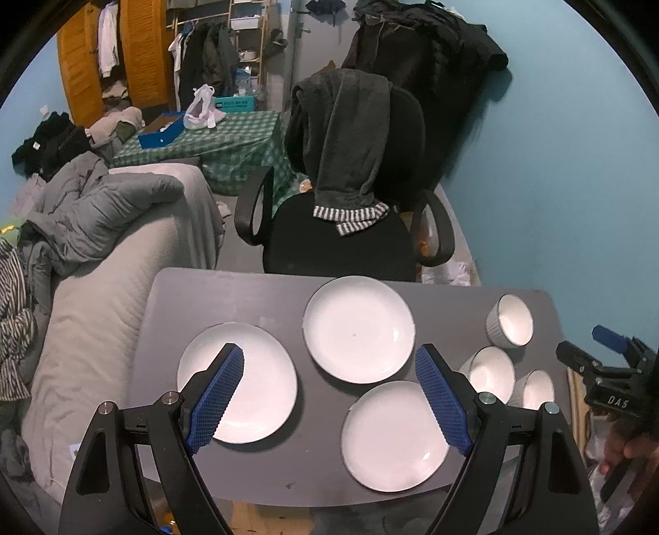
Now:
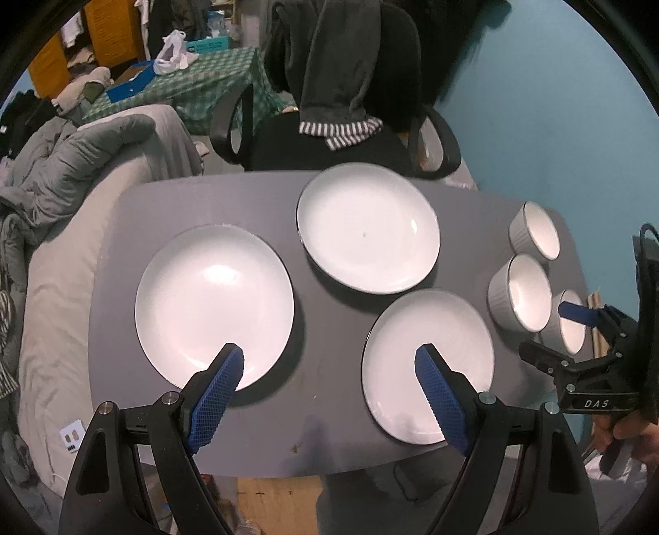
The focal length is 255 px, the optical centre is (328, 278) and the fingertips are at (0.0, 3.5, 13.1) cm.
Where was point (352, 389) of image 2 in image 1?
[335, 448]
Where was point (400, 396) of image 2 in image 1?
[373, 456]
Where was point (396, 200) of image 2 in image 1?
[383, 308]
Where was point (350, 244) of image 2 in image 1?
[343, 342]
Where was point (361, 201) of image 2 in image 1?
[355, 308]
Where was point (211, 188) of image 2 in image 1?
[236, 284]
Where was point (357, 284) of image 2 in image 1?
[344, 376]
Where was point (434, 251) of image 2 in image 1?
[408, 351]
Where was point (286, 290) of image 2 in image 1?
[291, 373]
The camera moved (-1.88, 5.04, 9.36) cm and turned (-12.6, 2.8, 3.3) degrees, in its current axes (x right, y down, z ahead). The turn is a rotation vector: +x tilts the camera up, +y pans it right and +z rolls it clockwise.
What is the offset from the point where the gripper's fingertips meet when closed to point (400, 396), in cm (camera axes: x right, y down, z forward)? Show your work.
In image 1: (373, 456)
Lens distortion: too large to triangulate
Depth by eye ≈ 24.2 cm
Right of the camera ≈ 7.7 cm
Down from the camera ≈ 12.6 cm
Offset = (right, down, depth) − fingertips = (7.7, 12.6, 24.2) − (0.0, 3.5, 13.1) = (7.7, 9.1, 11.1) cm
Between the fingers? no
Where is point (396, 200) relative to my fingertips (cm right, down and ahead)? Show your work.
In image 1: (383, 308)
Lens distortion: too large to triangulate
Depth by eye ≈ 29.0 cm
Right of the camera ≈ 8.3 cm
Down from the camera ≈ -9.4 cm
Offset = (right, down, depth) − fingertips = (8.3, -9.4, 29.0) − (0.0, 3.5, 13.1) = (8.3, -12.9, 15.9) cm
Between the fingers? no
